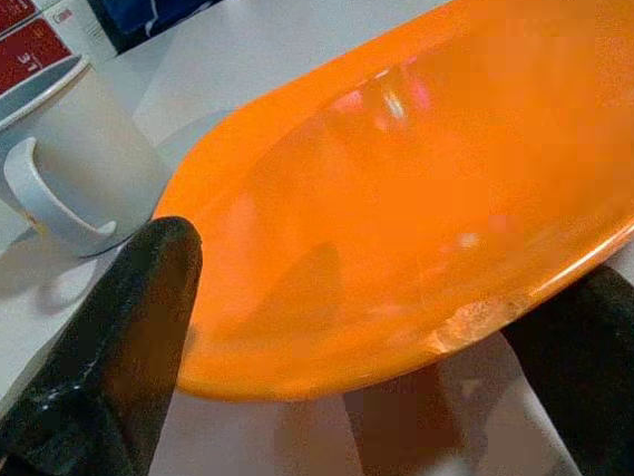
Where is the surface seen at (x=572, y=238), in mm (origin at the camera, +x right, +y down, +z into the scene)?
(42, 0, 74)

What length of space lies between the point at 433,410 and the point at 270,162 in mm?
126

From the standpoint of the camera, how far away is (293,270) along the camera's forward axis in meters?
0.140

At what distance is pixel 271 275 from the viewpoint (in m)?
0.140

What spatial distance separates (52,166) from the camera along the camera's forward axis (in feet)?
0.638

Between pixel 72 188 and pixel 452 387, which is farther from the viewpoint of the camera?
pixel 72 188

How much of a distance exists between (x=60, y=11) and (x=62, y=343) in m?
0.729

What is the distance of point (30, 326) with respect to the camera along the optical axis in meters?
0.187

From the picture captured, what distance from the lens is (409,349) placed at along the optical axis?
0.070 m

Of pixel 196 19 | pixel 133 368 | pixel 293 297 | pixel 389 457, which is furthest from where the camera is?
pixel 196 19

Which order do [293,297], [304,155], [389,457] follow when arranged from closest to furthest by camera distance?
[389,457], [293,297], [304,155]

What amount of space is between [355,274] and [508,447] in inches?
2.23

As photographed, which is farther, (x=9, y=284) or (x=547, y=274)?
(x=9, y=284)

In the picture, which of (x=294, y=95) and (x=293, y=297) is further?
(x=294, y=95)

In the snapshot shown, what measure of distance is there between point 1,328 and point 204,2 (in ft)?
1.919

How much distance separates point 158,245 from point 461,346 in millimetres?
55

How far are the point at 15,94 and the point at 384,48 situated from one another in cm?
19.8

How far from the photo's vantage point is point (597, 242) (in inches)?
2.69

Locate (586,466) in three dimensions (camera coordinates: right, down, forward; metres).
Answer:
(0.043, 0.036, 0.072)

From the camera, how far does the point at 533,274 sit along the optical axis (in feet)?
0.229

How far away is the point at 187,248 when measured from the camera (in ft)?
0.296

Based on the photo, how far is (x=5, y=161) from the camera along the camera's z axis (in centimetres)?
18.8

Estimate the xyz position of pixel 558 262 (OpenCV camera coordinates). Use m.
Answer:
(0.037, 0.004, 0.070)
